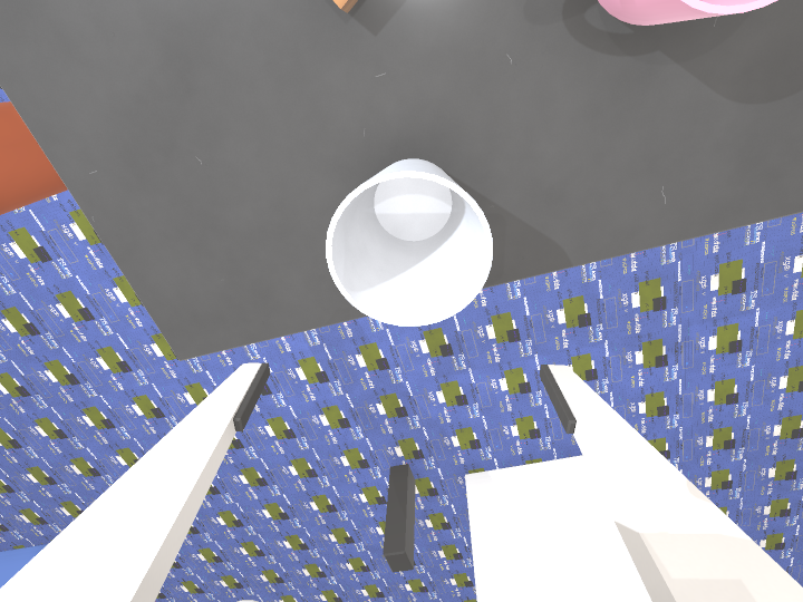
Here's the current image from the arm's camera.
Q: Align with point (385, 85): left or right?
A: Left
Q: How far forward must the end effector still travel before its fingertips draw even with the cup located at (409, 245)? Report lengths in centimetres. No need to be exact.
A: Around 20 centimetres
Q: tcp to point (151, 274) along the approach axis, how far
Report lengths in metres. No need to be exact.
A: Around 0.22 metres
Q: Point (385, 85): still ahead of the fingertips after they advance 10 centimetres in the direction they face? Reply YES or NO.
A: YES
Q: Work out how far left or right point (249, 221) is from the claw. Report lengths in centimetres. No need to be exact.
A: 12 centimetres left
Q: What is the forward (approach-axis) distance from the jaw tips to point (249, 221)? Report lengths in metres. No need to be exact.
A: Around 0.21 metres
